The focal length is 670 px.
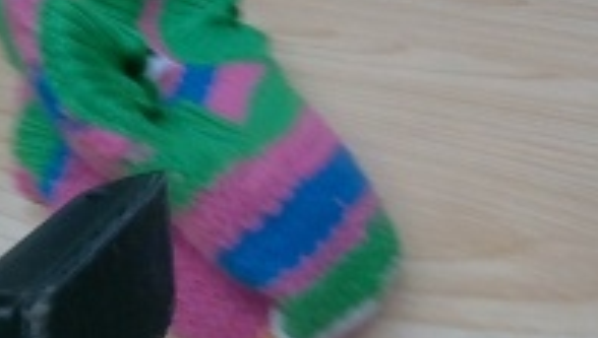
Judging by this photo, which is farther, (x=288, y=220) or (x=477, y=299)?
(x=477, y=299)

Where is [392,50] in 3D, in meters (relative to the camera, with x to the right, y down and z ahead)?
(0.041, -0.052, 0.286)

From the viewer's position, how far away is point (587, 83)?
26.5cm

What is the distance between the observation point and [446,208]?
0.213 m

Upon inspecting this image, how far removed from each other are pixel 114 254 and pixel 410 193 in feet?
0.492

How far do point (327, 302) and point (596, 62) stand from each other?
19.0cm

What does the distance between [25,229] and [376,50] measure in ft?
0.510

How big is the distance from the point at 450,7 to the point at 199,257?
208 mm

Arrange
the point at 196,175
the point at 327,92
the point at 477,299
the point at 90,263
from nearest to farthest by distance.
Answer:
the point at 90,263 < the point at 196,175 < the point at 477,299 < the point at 327,92

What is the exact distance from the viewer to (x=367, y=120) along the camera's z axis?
0.818 feet

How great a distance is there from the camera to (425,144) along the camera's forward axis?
23.7 cm

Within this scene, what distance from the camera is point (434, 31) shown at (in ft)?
0.977

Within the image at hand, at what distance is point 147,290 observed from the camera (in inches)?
3.51

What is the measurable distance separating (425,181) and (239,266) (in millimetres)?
96

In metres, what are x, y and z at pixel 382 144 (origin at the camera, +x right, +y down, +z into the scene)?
(0.031, -0.009, 0.238)

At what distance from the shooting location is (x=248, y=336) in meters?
0.159

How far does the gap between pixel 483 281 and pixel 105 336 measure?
0.135m

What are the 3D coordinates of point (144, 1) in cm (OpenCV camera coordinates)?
(-5.5, -6.1, 25.0)

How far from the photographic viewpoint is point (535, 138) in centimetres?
23.9

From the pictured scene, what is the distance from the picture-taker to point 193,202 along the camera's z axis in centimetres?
14.9

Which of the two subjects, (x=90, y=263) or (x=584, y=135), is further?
(x=584, y=135)

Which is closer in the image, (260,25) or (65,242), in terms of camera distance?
(65,242)

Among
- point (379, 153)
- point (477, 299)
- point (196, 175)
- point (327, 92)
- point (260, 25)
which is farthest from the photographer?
point (260, 25)
